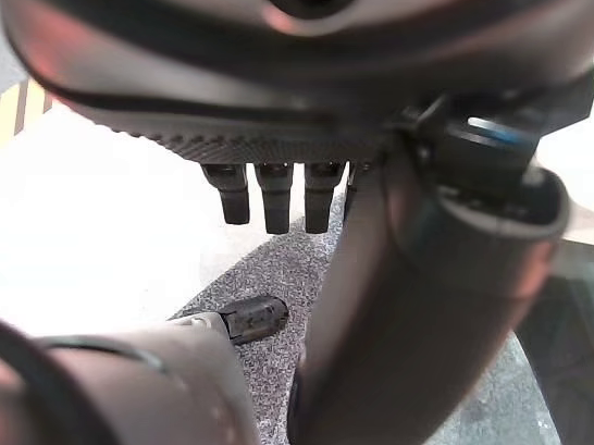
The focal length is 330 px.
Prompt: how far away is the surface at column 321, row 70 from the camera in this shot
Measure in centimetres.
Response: 5.5 cm

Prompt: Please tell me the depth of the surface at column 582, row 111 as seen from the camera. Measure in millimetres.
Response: 61 mm

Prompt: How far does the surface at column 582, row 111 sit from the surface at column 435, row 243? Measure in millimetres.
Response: 36 mm

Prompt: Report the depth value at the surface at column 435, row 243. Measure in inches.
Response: 2.4 in

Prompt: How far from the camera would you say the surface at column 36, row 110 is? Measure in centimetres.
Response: 63.3 cm

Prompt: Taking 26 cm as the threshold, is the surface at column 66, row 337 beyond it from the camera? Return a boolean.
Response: false

